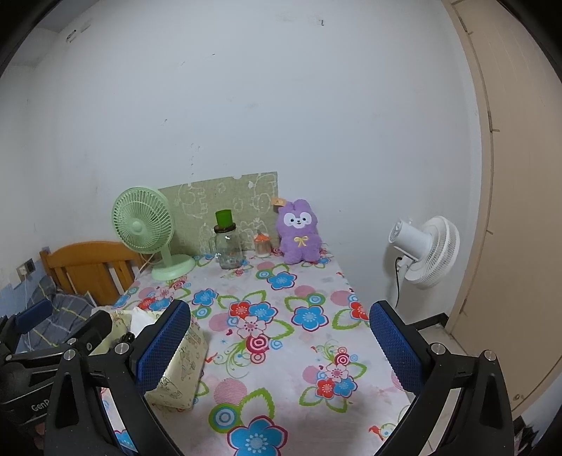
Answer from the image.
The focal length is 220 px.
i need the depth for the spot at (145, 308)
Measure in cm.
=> Estimated at 51.0 centimeters.
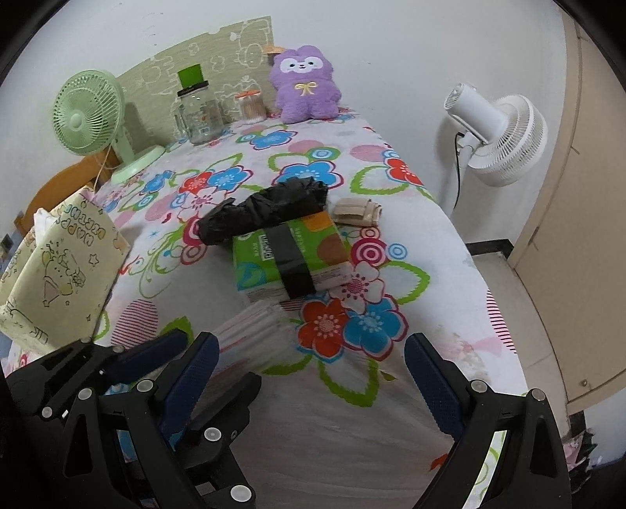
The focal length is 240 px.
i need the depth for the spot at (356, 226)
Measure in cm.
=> Estimated at 20.0 centimeters.
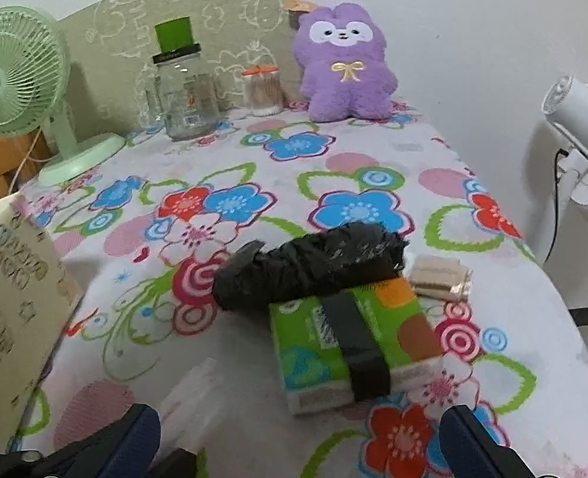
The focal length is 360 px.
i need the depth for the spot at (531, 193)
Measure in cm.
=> Estimated at 70.1 centimeters.
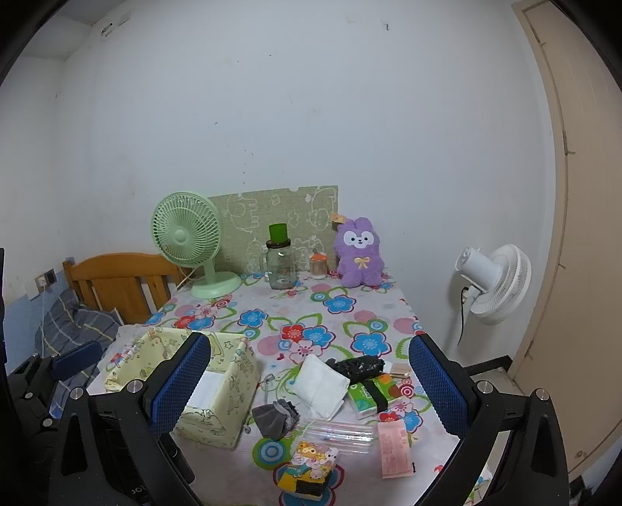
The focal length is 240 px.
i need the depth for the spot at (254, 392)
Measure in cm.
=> Estimated at 35.4 centimeters.
